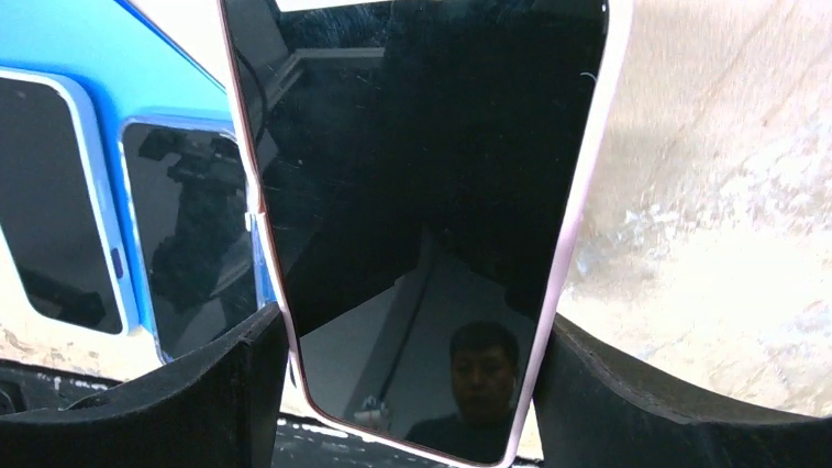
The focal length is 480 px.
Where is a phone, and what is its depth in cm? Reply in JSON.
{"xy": [22, 110], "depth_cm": 22.9}
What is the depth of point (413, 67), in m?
0.088
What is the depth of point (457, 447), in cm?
13.3
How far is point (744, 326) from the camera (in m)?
0.196
